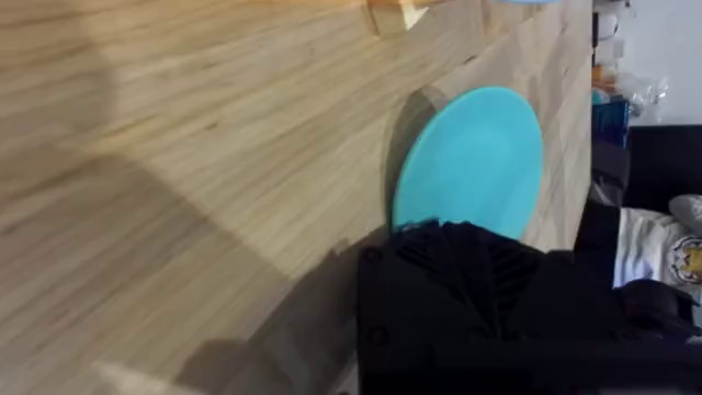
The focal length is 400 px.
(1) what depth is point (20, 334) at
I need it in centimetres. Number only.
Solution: 8
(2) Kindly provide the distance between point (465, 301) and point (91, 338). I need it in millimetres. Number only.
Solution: 111
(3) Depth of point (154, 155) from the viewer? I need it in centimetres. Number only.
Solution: 10
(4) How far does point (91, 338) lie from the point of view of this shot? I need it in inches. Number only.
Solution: 3
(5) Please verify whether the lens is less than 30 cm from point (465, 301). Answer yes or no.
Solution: Yes.
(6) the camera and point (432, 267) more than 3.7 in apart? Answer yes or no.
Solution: Yes.
